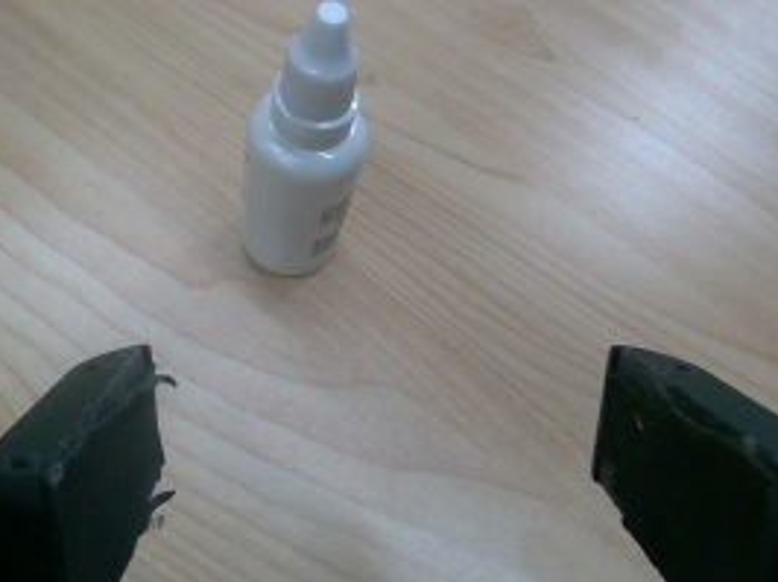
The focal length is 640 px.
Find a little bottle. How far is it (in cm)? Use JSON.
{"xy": [305, 162], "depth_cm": 15.1}
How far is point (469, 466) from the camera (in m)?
0.181
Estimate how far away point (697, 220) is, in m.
0.230
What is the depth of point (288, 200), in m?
0.161
